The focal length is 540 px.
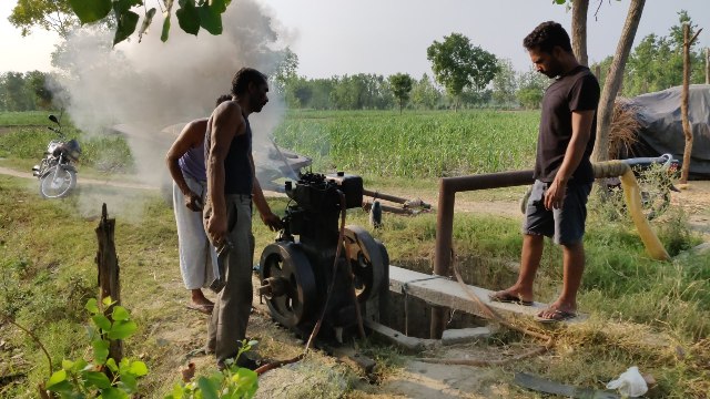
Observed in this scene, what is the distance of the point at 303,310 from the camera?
3678 millimetres

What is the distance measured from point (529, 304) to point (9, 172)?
14.1 meters

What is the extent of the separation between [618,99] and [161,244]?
403 inches

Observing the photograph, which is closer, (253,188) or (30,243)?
(253,188)

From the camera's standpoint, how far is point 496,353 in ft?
11.7

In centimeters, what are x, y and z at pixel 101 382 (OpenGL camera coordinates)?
(-66, -48, -139)

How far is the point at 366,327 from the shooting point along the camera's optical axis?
13.1ft

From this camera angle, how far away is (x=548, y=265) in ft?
17.6

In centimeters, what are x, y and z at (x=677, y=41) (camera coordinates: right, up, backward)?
(2418, 1186, -4044)

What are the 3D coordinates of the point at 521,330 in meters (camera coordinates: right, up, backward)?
(1.13, -0.89, -3.65)

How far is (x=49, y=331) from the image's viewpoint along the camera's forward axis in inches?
189

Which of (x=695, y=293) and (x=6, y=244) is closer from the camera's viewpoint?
(x=695, y=293)

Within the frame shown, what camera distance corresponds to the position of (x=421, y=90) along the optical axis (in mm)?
71500

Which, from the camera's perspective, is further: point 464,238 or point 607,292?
point 464,238

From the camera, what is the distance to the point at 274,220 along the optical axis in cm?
398

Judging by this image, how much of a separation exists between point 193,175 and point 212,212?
0.97 meters

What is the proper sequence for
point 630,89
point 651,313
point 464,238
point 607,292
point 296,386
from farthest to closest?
1. point 630,89
2. point 464,238
3. point 607,292
4. point 651,313
5. point 296,386

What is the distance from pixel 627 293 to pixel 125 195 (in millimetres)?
8543

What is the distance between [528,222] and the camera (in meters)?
3.68

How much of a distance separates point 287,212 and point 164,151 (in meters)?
6.34

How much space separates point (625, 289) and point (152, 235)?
18.5 feet

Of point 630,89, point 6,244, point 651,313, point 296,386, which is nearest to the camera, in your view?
point 296,386

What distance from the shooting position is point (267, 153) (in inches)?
364
